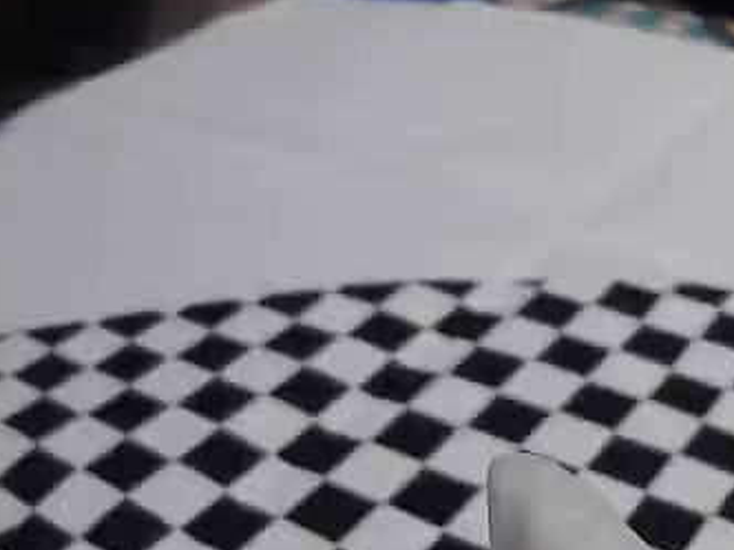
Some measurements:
- the spot at (189,173) range from camera (meters): 0.537
- the spot at (549,115) range from camera (meters): 0.566
- the spot at (248,268) range from camera (meters): 0.457
- the spot at (659,71) range from camera (meters): 0.612
- the spot at (655,535) range from camera (meters): 0.310
- the spot at (317,440) range from camera (meters): 0.362
- viewer distance to the spot at (151,151) (meters): 0.561
